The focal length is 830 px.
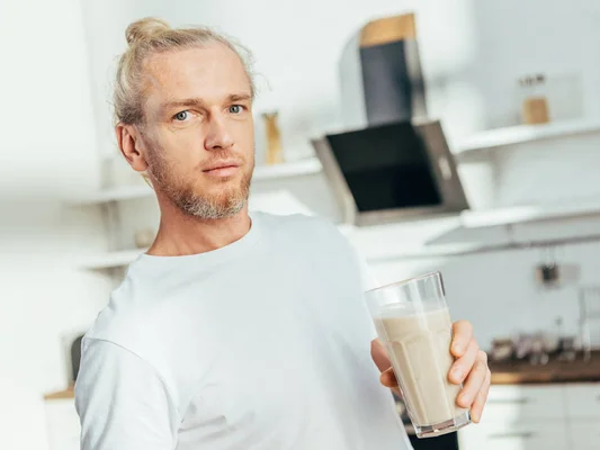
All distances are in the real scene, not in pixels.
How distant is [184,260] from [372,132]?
2315mm

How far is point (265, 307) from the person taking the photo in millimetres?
1265

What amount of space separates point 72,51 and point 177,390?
3.58 meters

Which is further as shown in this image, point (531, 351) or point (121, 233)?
point (121, 233)

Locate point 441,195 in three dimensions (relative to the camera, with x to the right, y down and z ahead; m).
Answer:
(0.61, -0.13, 3.60)

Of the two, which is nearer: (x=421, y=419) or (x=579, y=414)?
(x=421, y=419)

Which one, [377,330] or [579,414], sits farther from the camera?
[579,414]

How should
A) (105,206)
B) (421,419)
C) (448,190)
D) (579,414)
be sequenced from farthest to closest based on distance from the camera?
(105,206)
(448,190)
(579,414)
(421,419)

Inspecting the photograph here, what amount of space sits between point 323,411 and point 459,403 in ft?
0.69

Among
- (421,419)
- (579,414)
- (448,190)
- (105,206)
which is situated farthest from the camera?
(105,206)

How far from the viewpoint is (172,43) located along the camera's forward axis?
1.30 meters

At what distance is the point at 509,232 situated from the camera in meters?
3.66

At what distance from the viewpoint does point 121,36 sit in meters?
4.41

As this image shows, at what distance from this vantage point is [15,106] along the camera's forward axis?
156 inches

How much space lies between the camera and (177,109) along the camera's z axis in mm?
1264

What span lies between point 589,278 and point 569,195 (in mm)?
364

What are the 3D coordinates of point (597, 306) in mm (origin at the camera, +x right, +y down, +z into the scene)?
(1254, 344, 3510)

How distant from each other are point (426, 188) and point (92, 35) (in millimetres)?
2067

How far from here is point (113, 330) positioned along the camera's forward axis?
3.73ft

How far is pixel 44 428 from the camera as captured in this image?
3.89 metres

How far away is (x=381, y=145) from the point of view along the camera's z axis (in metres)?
3.53

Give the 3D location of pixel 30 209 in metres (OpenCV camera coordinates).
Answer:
(-1.30, -0.07, 4.00)

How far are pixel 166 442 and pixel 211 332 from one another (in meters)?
0.18
